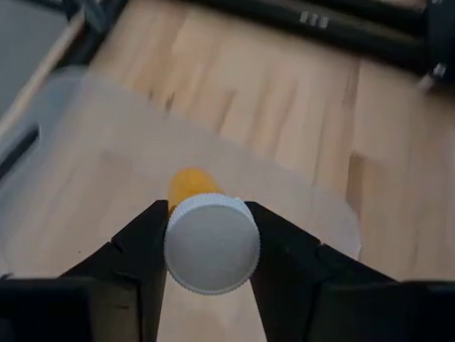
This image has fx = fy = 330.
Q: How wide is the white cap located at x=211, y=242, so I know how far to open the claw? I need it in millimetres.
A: Approx. 25 mm.
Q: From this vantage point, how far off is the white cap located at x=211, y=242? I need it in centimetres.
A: Approx. 8.5 cm.
